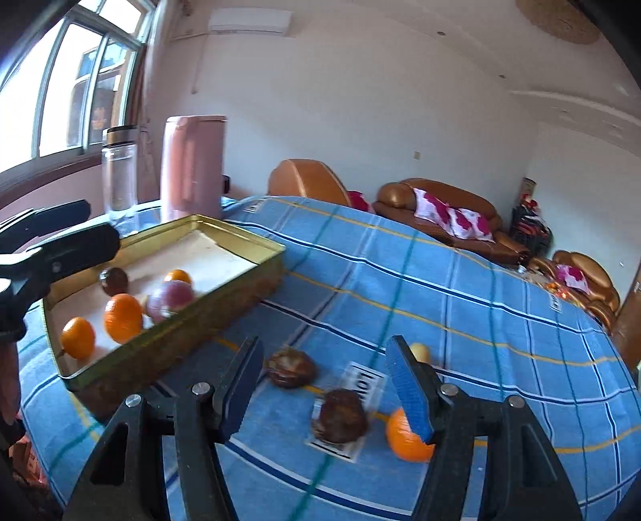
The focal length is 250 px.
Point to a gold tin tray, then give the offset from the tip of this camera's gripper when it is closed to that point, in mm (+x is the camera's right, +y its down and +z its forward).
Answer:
[257, 245], offset (-92, -78, 198)

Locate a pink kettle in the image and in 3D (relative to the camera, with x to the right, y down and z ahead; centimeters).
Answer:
(194, 166), at (-22.5, -19.1, 35.9)

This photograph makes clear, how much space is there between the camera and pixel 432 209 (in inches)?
86.28

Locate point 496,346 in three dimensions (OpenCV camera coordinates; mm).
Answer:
(233, 95, 260)

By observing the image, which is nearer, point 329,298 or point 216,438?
point 216,438

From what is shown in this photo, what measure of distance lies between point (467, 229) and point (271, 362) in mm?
2660

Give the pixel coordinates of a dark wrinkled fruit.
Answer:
(341, 417)

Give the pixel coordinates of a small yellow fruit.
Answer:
[420, 352]

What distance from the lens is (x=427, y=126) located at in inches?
91.67

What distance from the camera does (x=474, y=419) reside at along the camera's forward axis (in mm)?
55

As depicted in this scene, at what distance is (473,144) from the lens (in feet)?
8.264

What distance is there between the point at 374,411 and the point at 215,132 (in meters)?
0.479

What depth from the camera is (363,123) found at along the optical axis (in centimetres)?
221.3

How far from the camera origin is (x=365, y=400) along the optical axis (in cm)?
18.6

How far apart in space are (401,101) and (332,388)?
2.931 m

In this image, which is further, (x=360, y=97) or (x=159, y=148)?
(x=360, y=97)

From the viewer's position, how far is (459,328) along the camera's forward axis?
0.290 meters

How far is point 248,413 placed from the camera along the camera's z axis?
15.8 cm

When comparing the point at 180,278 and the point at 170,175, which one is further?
the point at 170,175

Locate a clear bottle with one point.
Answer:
[119,172]

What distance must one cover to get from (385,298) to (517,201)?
4.496 metres

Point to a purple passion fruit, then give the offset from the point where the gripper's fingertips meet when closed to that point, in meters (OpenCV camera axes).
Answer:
[170,301], offset (-0.129, -0.015, 0.048)

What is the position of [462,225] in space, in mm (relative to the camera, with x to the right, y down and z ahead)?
(1449, -520, 2237)
